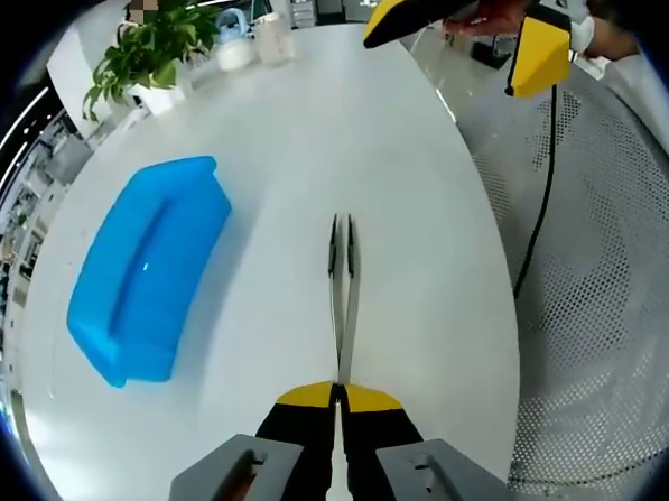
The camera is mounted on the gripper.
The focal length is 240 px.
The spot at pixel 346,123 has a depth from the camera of 0.252 meters.
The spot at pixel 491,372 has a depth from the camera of 0.116 meters.
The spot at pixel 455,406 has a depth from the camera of 0.110 meters.
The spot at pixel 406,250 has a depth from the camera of 0.165 meters.
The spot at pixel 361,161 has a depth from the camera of 0.214 meters.
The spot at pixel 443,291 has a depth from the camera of 0.147 meters.
